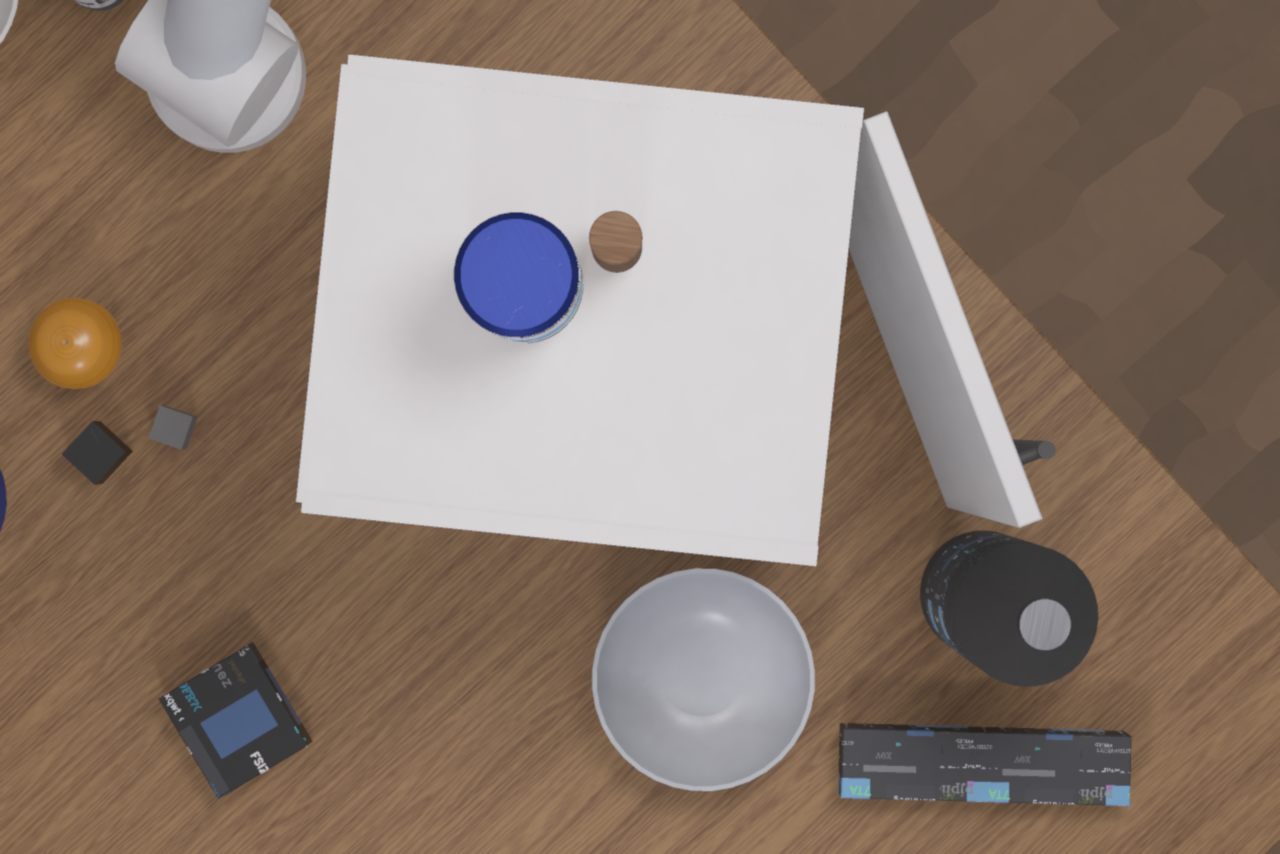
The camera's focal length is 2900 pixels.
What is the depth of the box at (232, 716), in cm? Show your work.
Actual span ≈ 8.1 cm
Opposite edges: (205, 670), (265, 770)
Span in pixels = √((265 − 205)² + (770 − 670)²) = 117 px
Distance from the camera = focal length × actual span ÷ span in pixels = 2900 × 8.1 ÷ 117 = 200.8 cm
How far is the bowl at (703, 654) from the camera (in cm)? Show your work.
Actual span ≈ 15.1 cm
Opposite edges: (703, 569), (703, 790)
Span in pixels = 790 − 569 = 221 px
Distance from the camera = focal length × actual span ÷ span in pixels = 2900 × 15.1 ÷ 221 = 198.1 cm
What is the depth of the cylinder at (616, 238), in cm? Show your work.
Actual span ≈ 3.3 cm
Opposite edges: (616, 211), (616, 272)
Span in pixels = 272 − 211 = 61 px
Distance from the camera = focal length × actual span ÷ span in pixels = 2900 × 3.3 ÷ 61 = 156.9 cm
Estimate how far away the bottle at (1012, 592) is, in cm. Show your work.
Actual span ≈ 8.5 cm
Opposite edges: (986, 673), (1029, 542)
Span in pixels = √((1029 − 986)² + (673 − 542)²) = 138 px
Distance from the camera = focal length × actual span ÷ span in pixels = 2900 × 8.5 ÷ 138 = 178.6 cm
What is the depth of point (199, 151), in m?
2.025
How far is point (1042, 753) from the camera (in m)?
1.990
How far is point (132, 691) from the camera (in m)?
2.025
